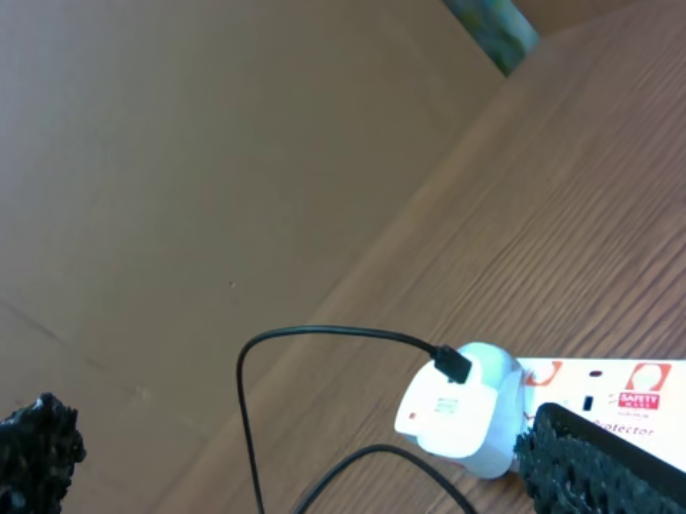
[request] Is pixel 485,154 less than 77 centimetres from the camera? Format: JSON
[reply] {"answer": true}
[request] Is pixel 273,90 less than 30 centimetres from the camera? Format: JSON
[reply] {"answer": false}
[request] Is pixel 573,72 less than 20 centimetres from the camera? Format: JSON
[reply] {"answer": false}
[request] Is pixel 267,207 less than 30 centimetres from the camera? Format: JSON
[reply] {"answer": false}
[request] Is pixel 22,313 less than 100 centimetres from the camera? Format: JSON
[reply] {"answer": true}
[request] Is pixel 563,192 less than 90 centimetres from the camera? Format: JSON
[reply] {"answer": true}
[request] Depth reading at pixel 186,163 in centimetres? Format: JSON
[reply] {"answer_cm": 57.9}
